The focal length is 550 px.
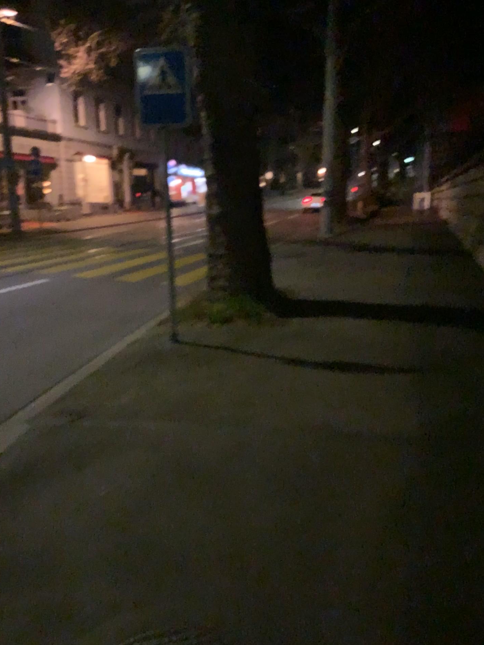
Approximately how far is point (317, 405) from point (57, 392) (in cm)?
222

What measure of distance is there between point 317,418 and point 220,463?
93 centimetres

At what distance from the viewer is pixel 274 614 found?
2.11 metres

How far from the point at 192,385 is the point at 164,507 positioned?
192cm

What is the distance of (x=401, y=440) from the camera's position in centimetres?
349

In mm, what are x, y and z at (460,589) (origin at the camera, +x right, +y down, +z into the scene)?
(870, 1062, 2204)

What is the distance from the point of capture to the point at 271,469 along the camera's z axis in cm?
322

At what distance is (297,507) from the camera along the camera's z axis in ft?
9.24

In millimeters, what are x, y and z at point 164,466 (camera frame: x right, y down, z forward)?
(-465, 865, 3299)

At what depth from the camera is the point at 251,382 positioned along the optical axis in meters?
4.75

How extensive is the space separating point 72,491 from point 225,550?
3.37 feet

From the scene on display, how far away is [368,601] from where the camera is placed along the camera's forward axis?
7.09 ft

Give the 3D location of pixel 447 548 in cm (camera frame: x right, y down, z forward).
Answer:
(91, 100, 245)

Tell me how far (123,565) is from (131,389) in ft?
7.69

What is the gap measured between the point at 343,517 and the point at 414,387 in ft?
6.39

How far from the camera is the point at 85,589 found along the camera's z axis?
2296 millimetres

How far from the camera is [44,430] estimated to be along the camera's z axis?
3929 millimetres

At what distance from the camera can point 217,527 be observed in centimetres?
268
